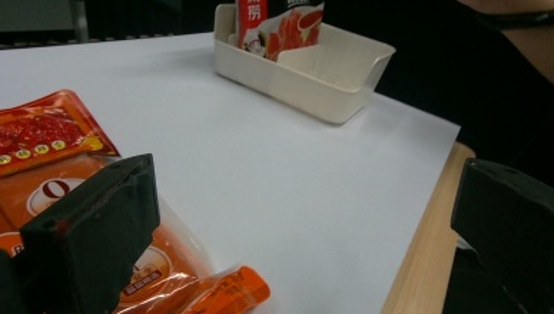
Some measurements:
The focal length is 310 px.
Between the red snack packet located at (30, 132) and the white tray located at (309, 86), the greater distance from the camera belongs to the white tray.
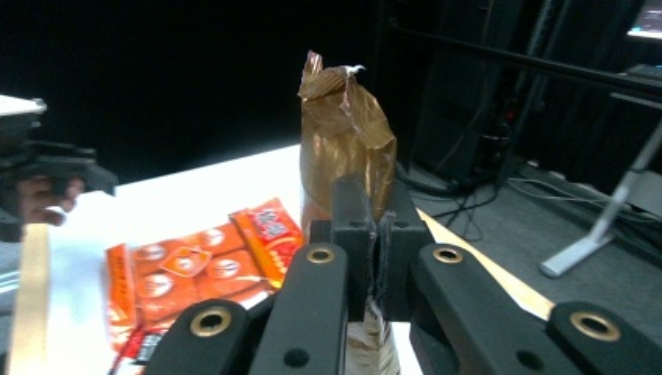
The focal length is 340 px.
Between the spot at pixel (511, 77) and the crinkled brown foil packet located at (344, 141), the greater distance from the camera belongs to the spot at pixel (511, 77).
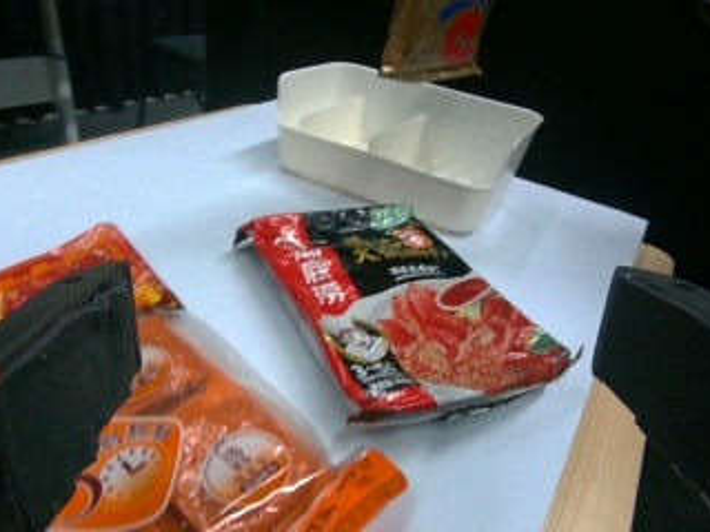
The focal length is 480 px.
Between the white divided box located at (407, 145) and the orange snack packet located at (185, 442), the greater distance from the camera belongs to the white divided box.
